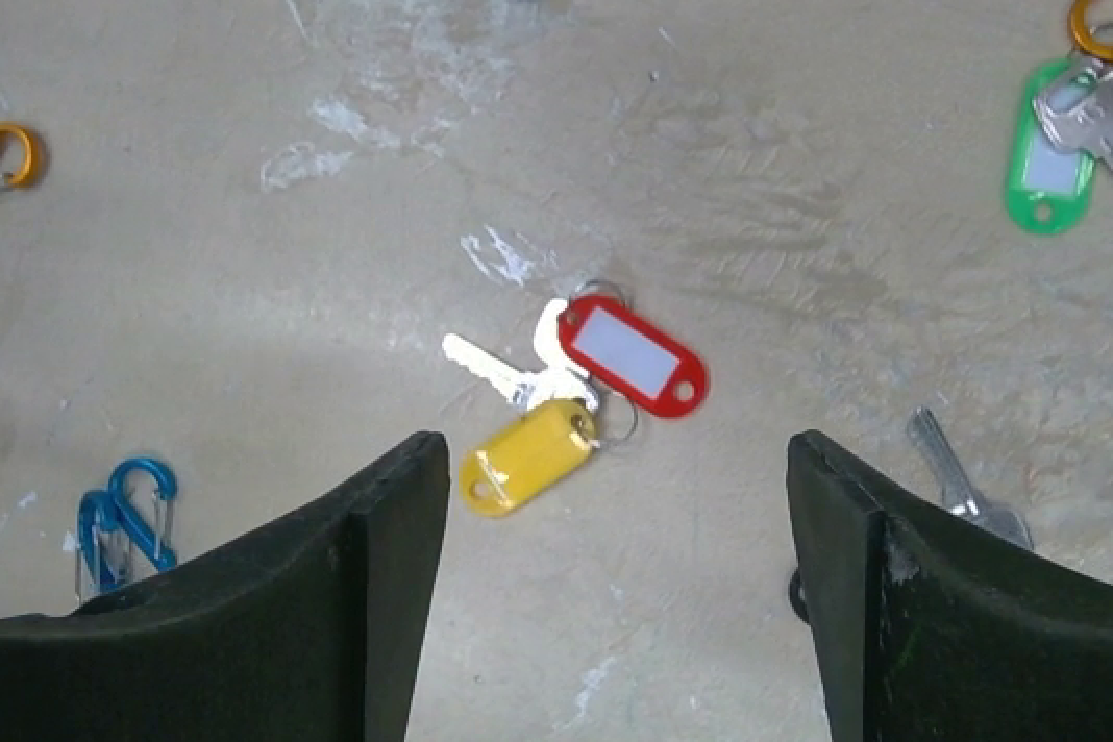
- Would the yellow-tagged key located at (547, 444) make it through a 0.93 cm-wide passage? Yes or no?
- No
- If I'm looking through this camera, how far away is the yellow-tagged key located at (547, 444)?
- Approximately 24.6 cm
